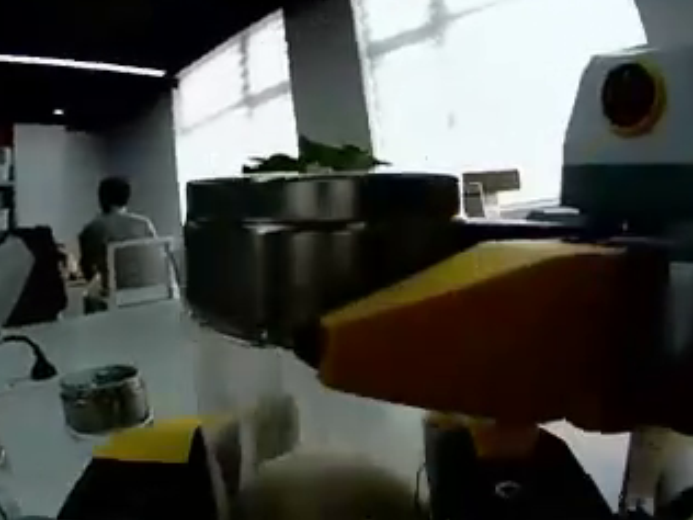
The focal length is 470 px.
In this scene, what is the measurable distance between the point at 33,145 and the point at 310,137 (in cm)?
345.9

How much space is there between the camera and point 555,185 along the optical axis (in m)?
2.18

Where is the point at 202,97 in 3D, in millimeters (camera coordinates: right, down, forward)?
(-1337, -1489, 3940)

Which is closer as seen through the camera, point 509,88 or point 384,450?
point 384,450

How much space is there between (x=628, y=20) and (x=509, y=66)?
72.2 cm

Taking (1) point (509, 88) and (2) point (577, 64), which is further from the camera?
(1) point (509, 88)

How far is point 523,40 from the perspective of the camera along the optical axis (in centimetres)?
214.8

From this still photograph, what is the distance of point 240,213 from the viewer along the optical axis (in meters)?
0.07

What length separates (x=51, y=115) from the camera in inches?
172.68

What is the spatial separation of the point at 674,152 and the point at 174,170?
458.2 centimetres

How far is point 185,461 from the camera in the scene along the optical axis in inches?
3.54

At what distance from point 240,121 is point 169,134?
1094 mm

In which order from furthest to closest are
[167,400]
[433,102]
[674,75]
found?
[433,102] > [167,400] > [674,75]

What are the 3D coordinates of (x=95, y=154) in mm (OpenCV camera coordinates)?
(-2980, -1192, 4780)

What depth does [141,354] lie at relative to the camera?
2.027 ft

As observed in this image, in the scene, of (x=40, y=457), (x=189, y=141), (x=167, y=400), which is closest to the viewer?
(x=40, y=457)

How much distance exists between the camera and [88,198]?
15.317 feet

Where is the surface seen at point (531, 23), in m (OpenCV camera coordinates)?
(1.012, -1.247, 2.096)

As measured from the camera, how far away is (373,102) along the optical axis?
2781 millimetres

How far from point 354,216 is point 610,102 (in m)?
0.12

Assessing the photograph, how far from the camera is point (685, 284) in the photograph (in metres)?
0.07

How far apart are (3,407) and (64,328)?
1.910ft

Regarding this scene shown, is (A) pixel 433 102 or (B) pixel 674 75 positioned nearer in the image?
(B) pixel 674 75
